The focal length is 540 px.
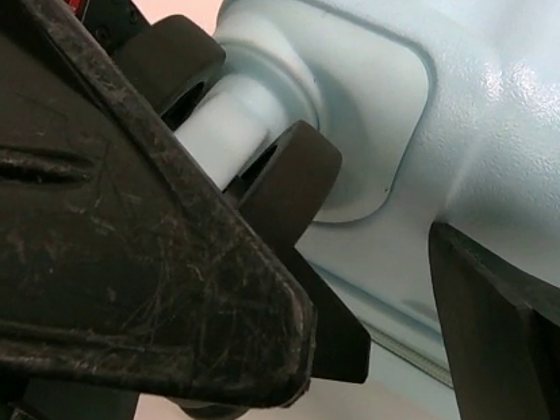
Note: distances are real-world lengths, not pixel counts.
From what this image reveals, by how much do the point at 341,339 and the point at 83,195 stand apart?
0.095m

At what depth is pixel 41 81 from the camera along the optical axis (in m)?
0.073

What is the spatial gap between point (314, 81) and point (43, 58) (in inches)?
3.05

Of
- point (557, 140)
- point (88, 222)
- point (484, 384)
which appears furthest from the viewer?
point (557, 140)

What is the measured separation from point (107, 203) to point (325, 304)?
0.085m

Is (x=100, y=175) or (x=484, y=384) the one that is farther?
(x=484, y=384)

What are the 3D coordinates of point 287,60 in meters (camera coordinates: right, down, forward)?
(0.002, -0.039, 0.138)

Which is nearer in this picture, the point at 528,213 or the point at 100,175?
the point at 100,175

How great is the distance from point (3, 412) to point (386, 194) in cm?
9.9

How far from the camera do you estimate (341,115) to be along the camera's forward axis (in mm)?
137

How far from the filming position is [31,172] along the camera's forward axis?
0.069 meters

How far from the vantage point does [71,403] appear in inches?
3.92

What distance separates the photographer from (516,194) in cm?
12.4

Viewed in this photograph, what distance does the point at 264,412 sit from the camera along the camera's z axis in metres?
0.321

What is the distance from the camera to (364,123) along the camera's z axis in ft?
0.444

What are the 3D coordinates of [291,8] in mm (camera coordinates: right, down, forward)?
(3, -55, 143)

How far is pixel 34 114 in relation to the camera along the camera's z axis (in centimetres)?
7.1

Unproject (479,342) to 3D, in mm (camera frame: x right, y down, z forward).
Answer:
(41, 27, 110)

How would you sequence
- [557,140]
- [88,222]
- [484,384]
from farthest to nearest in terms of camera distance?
[557,140] → [484,384] → [88,222]

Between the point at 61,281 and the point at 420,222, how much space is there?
101 mm

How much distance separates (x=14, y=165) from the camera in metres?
0.068

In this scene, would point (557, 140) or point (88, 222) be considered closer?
point (88, 222)
